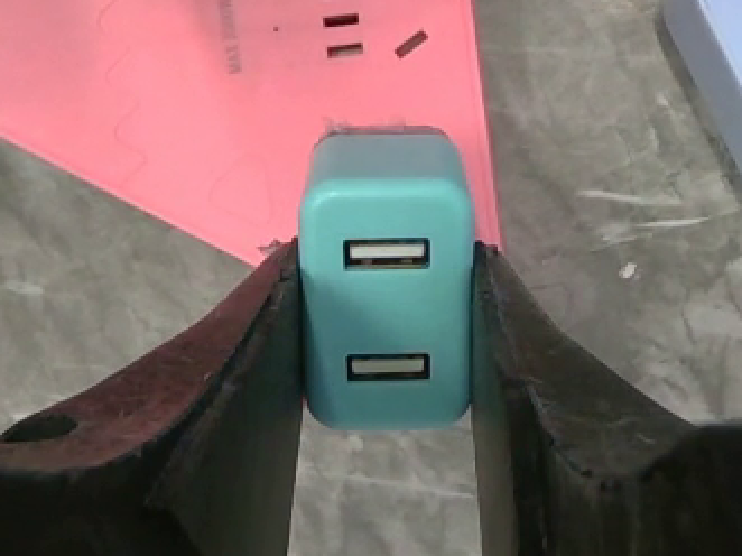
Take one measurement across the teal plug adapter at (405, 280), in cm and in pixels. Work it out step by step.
Physical size: about 2.5 cm
Endpoints: (303, 280), (469, 280)
Size in pixels = 469 - 303 = 166 px
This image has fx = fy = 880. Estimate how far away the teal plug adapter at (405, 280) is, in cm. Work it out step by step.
Depth = focal length * physical size / size in pixels = 880 * 2.5 / 166 = 13.3 cm
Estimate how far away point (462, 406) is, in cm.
8.1
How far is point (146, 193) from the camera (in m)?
0.19
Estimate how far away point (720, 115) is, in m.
0.20
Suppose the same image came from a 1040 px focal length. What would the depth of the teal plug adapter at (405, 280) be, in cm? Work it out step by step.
Depth = focal length * physical size / size in pixels = 1040 * 2.5 / 166 = 15.7 cm
